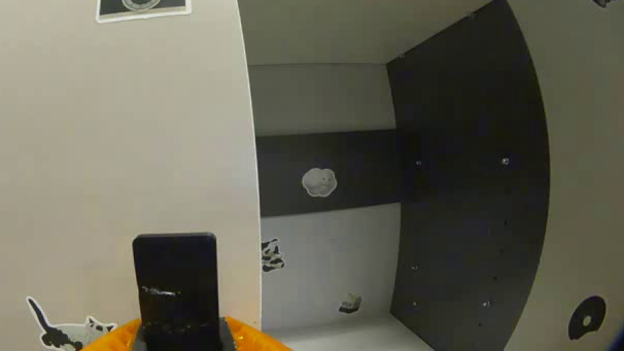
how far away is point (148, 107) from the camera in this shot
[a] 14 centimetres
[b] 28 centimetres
[a] 14 centimetres
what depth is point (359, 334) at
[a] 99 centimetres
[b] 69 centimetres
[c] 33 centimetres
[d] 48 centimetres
[d] 48 centimetres
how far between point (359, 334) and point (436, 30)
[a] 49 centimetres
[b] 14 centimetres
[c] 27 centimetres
[a] 49 centimetres
